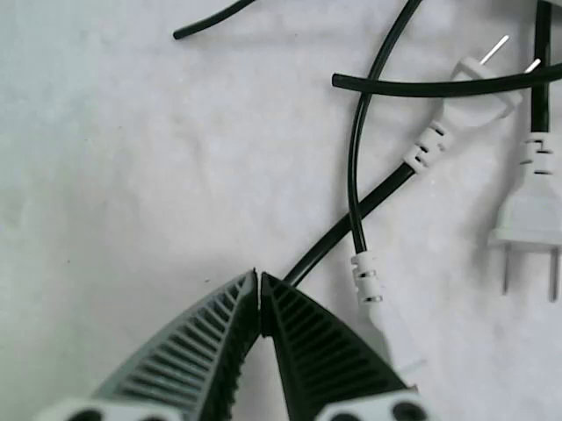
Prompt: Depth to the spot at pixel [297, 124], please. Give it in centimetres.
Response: 17.1 centimetres

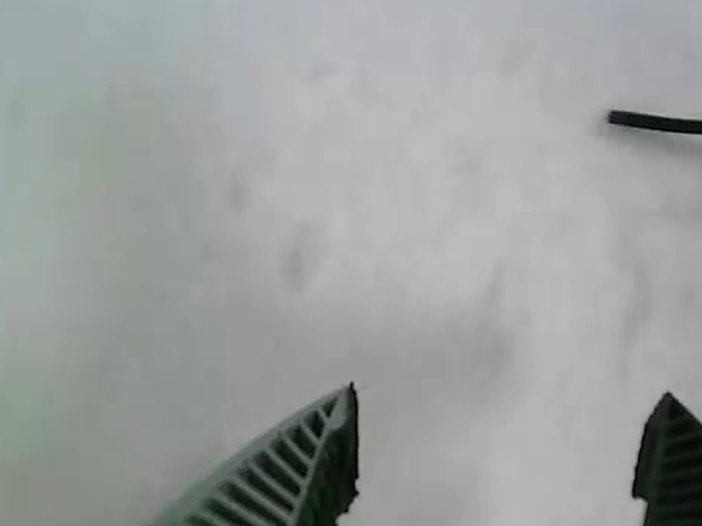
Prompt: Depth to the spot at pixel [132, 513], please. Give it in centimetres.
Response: 17.3 centimetres

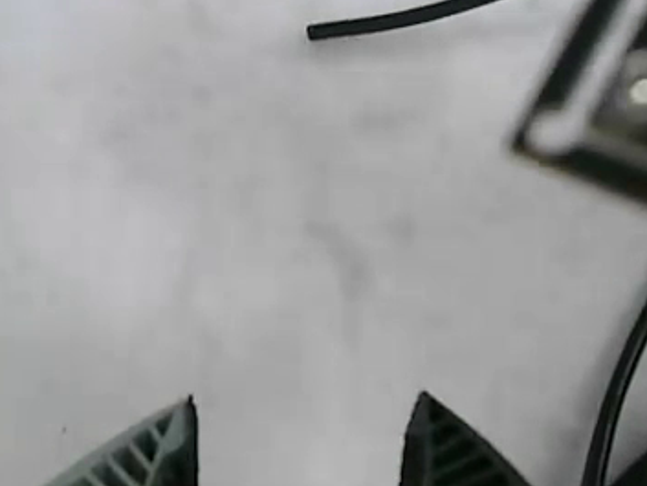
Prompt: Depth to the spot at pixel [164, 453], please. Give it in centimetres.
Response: 10.9 centimetres

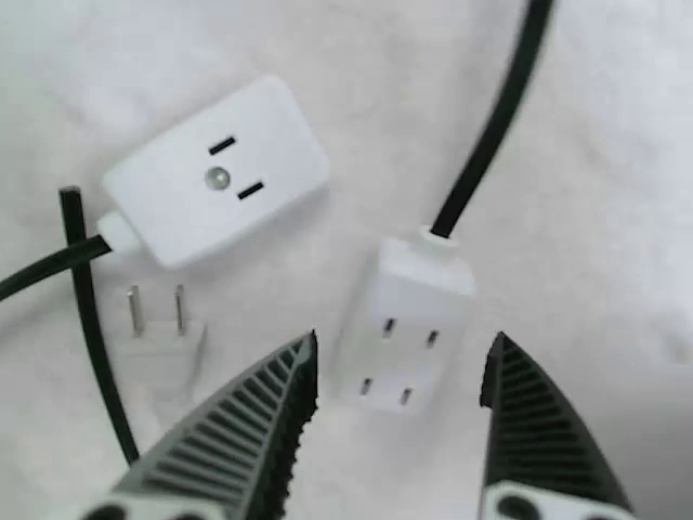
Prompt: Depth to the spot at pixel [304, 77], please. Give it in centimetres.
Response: 13.0 centimetres

